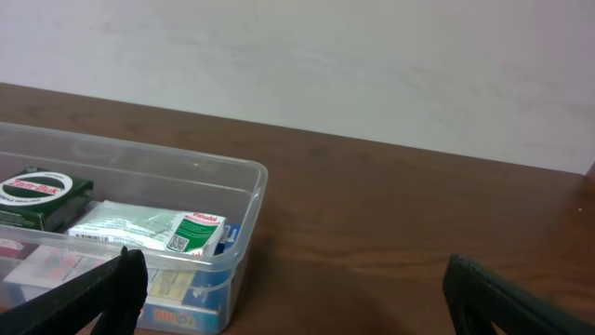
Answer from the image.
Pixel (484, 24) is at a depth of 48.7 centimeters.
By my estimate, pixel (83, 248) is 22.9 centimeters from the camera.
Seen from the camera, pixel (327, 24) lies at a depth of 50.3 centimeters.
Between pixel (303, 168) and pixel (163, 170), the one more in the foreground is pixel (163, 170).
The distance from the camera to pixel (393, 173) is 51.1 centimeters.
